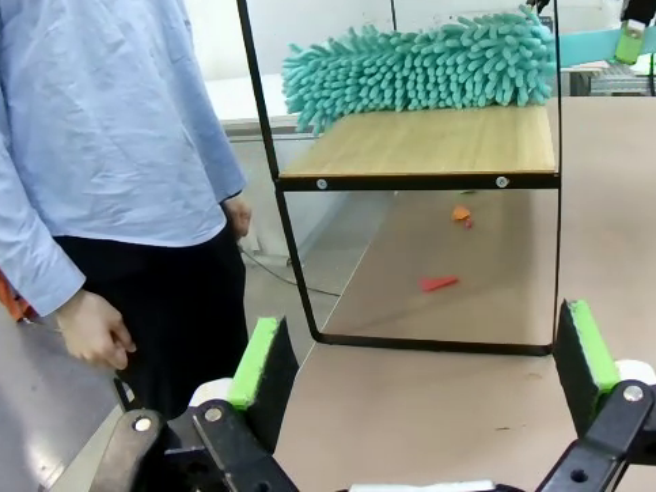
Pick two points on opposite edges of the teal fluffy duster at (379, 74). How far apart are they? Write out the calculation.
Physical size ≈ 24.8 cm
Opposite edges: (285, 86), (554, 52)
Size in the image = √((554 - 285)² + (86 - 52)²) = 271 px
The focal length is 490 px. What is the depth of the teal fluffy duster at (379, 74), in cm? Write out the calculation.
Distance from the camera = focal length × physical size / size in the image = 490 × 24.8 / 271 = 44.8 cm
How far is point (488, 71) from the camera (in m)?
0.42
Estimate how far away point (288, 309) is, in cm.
185.0
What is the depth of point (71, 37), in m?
0.43
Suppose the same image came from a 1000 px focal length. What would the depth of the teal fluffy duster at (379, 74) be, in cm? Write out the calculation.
Distance from the camera = focal length × physical size / size in the image = 1000 × 24.8 / 271 = 91.5 cm
